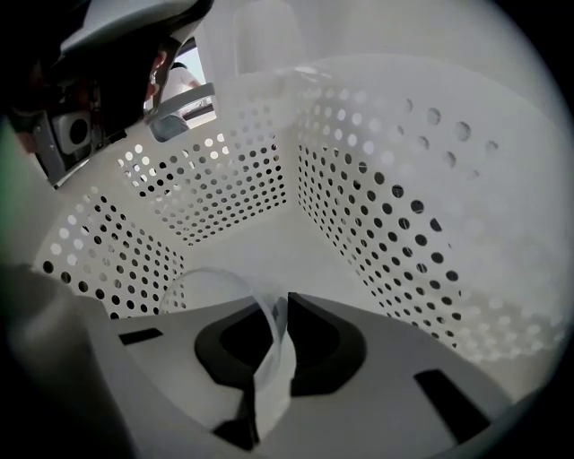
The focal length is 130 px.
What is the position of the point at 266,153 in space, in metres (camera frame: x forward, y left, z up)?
(0.169, 0.028, 0.101)

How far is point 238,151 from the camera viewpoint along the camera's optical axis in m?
0.15

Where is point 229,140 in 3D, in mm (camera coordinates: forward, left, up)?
(137, 69, 105)

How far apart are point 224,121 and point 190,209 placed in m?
0.12

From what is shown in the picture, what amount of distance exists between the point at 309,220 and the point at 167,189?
219 millimetres

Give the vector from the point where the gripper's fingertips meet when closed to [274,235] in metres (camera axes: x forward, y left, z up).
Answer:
(0.126, 0.014, 0.041)

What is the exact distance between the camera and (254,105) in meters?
0.12

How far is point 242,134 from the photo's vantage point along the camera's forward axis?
0.457 ft

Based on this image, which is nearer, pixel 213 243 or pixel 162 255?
pixel 162 255

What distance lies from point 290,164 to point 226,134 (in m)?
0.10

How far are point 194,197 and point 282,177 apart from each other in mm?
134

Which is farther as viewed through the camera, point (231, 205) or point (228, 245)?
point (228, 245)

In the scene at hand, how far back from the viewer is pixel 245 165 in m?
0.17

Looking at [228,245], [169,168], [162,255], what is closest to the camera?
[169,168]

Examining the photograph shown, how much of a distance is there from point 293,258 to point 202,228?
157 mm

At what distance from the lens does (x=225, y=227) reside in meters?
0.22

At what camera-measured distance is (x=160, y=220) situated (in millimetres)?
153

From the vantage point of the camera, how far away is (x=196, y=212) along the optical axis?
17.8 centimetres

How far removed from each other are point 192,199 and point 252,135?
11.6cm

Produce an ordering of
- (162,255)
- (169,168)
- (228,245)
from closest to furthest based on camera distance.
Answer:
(169,168) < (162,255) < (228,245)

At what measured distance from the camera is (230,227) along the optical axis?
225 millimetres

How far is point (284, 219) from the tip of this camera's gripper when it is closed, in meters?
0.15

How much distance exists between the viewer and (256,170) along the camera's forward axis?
17.9 cm

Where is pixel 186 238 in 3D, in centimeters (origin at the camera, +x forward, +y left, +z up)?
(19.9, 17.2, -1.6)

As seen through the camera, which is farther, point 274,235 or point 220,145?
point 274,235
